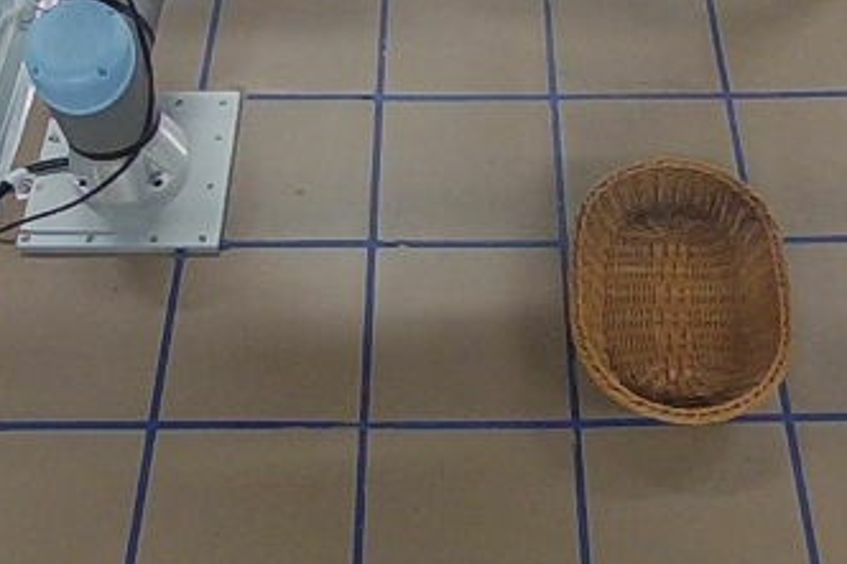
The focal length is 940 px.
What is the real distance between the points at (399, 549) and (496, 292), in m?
0.330
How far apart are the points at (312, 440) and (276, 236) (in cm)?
27.9
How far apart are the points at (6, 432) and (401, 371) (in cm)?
44.9
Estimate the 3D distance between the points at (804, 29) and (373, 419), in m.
0.841
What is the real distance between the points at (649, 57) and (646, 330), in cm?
45.0
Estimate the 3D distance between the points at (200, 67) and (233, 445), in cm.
57.3
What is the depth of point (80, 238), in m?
1.175
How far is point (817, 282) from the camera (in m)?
1.153
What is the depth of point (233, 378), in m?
1.093
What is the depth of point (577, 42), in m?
1.352
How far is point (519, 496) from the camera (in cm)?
102.3
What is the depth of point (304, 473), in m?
1.035
